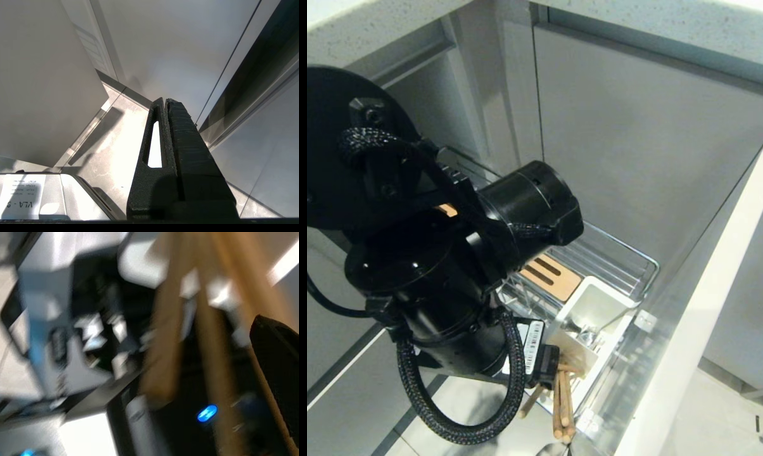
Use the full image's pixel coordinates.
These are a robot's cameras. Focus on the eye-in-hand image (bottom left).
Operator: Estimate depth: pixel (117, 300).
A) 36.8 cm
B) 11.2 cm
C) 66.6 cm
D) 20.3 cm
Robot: C) 66.6 cm
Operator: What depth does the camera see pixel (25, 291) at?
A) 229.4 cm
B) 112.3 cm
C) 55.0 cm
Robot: C) 55.0 cm
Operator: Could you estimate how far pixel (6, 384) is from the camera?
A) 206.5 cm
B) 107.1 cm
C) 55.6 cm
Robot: B) 107.1 cm
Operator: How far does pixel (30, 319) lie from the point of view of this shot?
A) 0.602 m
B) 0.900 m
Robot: A) 0.602 m
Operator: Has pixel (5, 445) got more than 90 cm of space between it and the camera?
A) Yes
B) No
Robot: B) No
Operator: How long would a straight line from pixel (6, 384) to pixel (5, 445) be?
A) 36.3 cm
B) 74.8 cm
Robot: B) 74.8 cm
